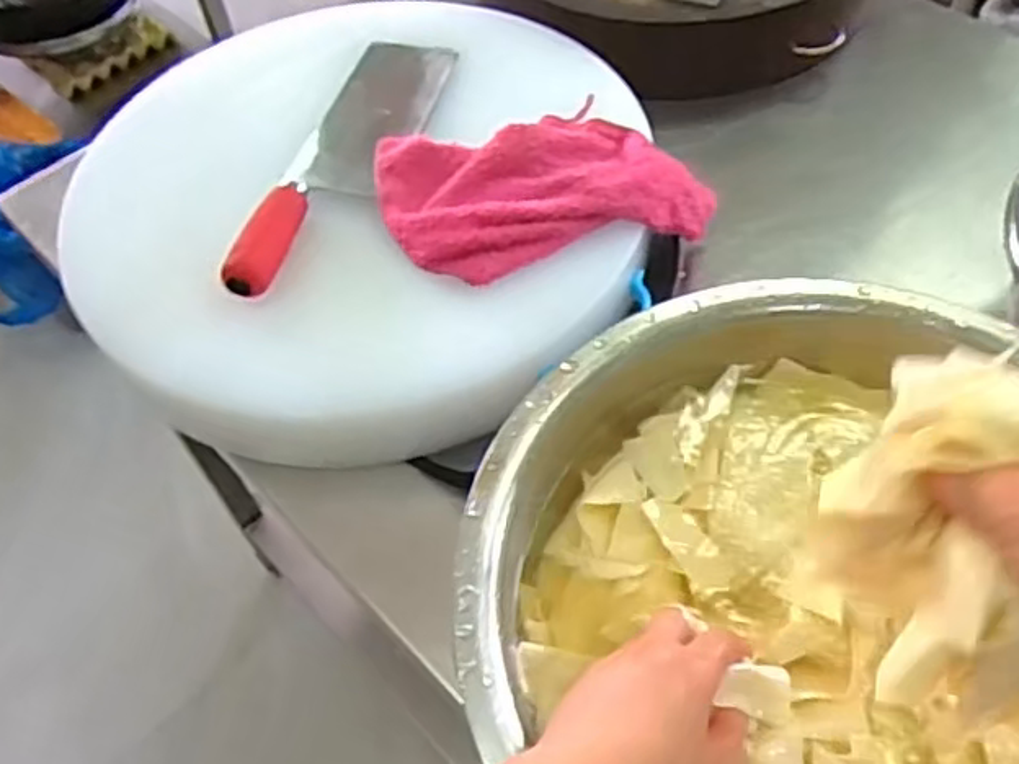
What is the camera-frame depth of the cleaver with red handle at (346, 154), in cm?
71.1
